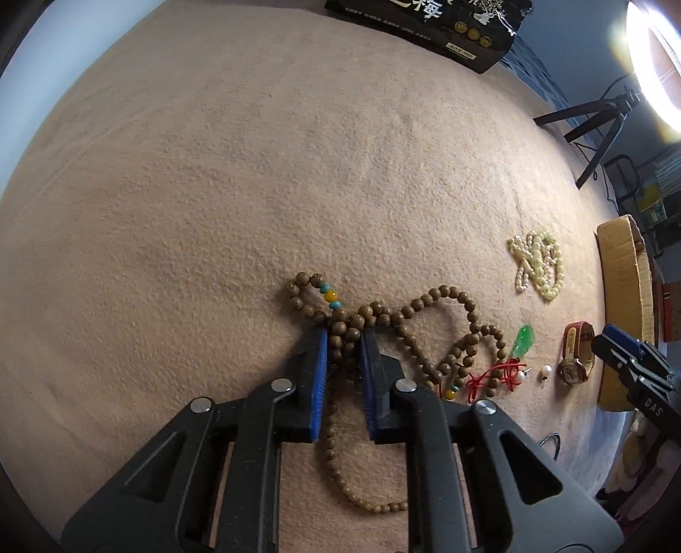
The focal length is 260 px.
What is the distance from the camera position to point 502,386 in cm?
13.8

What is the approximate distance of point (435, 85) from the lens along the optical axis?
0.200 m

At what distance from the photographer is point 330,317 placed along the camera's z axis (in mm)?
121

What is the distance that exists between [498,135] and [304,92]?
0.193 metres

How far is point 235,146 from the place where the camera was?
0.424 feet

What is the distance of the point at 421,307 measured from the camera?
130mm

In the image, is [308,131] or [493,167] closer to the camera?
[308,131]

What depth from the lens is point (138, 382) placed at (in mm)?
89

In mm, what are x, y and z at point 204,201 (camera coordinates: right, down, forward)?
(-69, -34, 118)

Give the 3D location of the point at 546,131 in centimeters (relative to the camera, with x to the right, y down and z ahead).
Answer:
(32.1, -21.5, 27.3)

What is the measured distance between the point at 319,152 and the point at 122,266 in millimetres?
127

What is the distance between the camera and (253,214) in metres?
0.123

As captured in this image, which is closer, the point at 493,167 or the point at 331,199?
the point at 331,199

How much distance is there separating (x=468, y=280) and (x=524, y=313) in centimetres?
6.3

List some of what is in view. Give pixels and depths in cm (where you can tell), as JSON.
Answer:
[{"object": "watch", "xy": [576, 355]}, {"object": "long brown wooden bead necklace", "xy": [447, 323]}, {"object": "tan blanket", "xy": [255, 191], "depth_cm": 12.6}]

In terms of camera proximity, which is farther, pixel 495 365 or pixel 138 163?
pixel 495 365

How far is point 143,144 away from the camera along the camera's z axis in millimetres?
113

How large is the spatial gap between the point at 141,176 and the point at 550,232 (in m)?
0.323
